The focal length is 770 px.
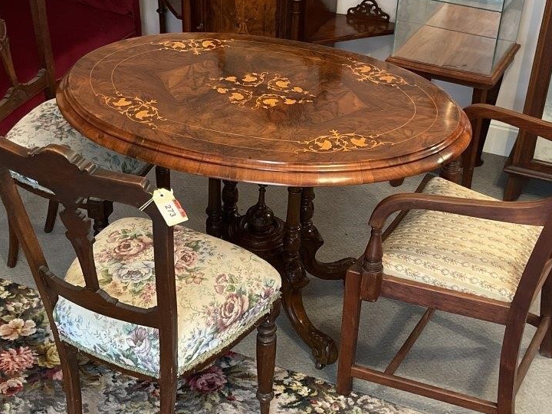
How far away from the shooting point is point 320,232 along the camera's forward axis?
2798mm

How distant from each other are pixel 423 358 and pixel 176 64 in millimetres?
1108

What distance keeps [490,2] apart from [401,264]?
1220 mm

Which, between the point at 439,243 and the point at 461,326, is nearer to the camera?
the point at 439,243

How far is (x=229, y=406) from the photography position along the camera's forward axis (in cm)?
205

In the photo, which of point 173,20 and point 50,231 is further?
point 173,20

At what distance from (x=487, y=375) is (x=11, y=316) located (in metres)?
1.44

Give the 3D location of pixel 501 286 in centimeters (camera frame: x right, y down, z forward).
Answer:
(53, 19, 181)

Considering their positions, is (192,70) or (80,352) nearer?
(80,352)

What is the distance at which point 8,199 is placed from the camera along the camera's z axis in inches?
58.2

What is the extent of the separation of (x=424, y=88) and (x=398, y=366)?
2.48 feet

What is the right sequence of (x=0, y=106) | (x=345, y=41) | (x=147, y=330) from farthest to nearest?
1. (x=345, y=41)
2. (x=0, y=106)
3. (x=147, y=330)

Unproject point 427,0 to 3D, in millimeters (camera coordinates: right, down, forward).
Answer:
(534, -727, 2747)

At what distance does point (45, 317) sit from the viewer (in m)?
2.34

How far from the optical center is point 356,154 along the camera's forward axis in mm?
1709

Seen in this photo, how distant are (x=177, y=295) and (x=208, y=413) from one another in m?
0.50

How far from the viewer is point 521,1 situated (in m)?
2.90

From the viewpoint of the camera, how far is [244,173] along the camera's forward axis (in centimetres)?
166

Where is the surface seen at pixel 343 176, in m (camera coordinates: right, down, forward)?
(0.15, -0.06, 1.66)

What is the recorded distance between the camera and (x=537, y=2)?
2.99 meters

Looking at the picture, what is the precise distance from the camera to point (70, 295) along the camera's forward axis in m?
1.58

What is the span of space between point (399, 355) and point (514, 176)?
114 cm

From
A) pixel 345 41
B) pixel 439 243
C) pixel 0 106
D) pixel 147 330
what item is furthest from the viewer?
pixel 345 41
